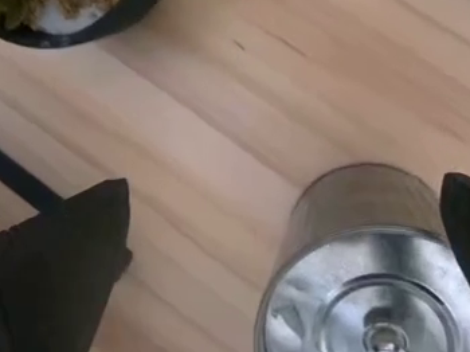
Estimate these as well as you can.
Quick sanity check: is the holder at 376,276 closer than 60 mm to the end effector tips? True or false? true
